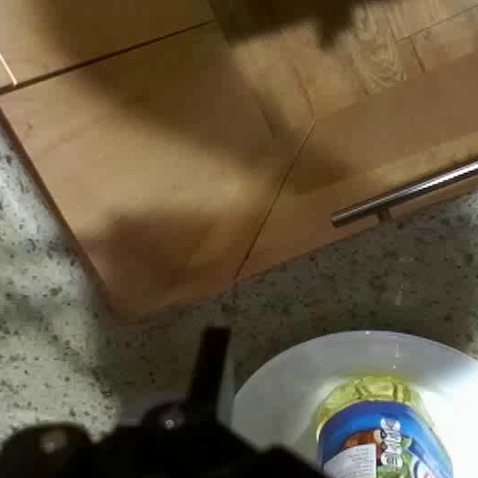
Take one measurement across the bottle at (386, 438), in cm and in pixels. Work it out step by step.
Physical size: about 7.6 cm
Edge pixels: (318, 449), (435, 431)
Size in the image = sqrt((435 - 318)^2 + (449 - 431)^2) = 118 px
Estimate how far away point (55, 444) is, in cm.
10.5
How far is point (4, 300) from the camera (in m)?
0.473
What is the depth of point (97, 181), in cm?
44.4
